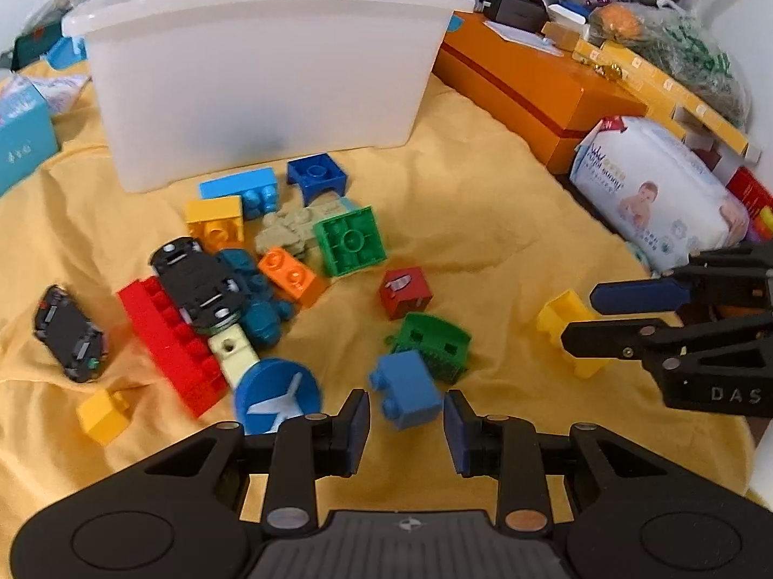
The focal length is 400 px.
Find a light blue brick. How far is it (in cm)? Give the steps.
Location: (407, 395)
Endpoints: (389, 354), (422, 425)
Size in pixels = √((422 - 389)² + (425 - 354)²) = 78 px
Real size ≈ 3.3 cm
Distance = focal length × real size / size in pixels = 400 × 3.3 / 78 = 16.9 cm
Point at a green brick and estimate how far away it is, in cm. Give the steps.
Location: (432, 340)
Endpoints: (399, 324), (467, 367)
Size in pixels = √((467 - 399)² + (367 - 324)²) = 80 px
Real size ≈ 3.8 cm
Distance = focal length × real size / size in pixels = 400 × 3.8 / 80 = 19.0 cm
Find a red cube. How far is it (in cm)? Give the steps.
Location: (407, 291)
Endpoints: (380, 299), (427, 282)
Size in pixels = √((427 - 380)² + (299 - 282)²) = 50 px
Real size ≈ 2.6 cm
Distance = focal length × real size / size in pixels = 400 × 2.6 / 50 = 20.8 cm
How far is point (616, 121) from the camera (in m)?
0.298
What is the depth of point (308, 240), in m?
0.216
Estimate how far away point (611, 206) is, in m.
0.328
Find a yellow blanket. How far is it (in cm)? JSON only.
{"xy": [514, 226], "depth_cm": 27.1}
